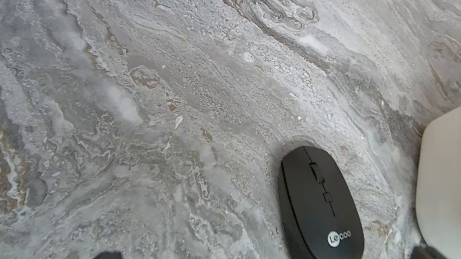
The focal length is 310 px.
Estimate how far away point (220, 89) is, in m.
0.254
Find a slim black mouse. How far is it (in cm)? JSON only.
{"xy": [318, 209], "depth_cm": 21.9}
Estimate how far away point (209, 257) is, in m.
0.203
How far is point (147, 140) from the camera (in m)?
0.216
